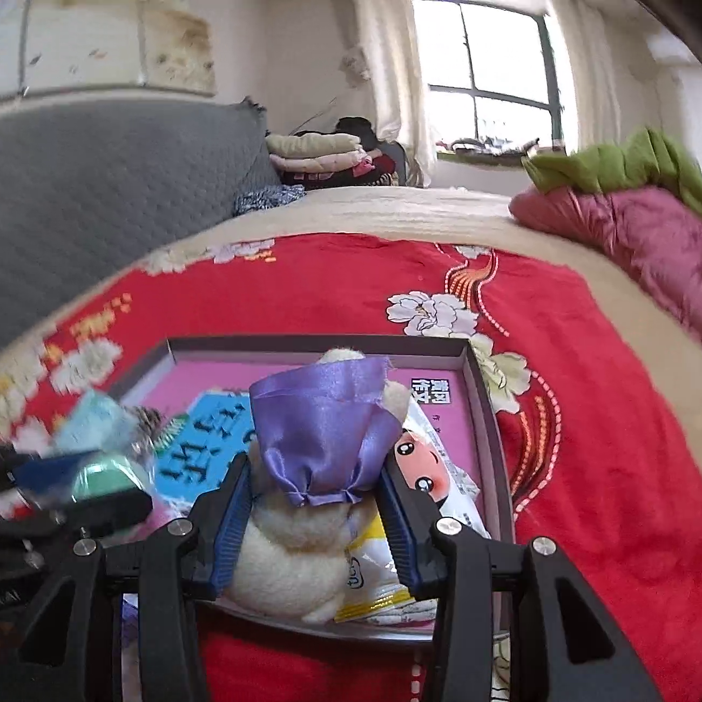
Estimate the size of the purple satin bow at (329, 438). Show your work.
Real size ≈ 4.4 cm
Opposite edges: (316, 364), (341, 501)
Size in pixels = √((341 − 316)² + (501 − 364)²) = 139 px
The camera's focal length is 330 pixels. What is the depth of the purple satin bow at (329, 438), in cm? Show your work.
Depth = focal length × real size / size in pixels = 330 × 4.4 / 139 = 10.4 cm
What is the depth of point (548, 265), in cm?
42.3
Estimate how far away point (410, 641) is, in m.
0.088
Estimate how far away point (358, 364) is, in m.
0.109
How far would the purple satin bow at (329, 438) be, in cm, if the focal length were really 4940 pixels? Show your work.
Depth = focal length × real size / size in pixels = 4940 × 4.4 / 139 = 156.4 cm
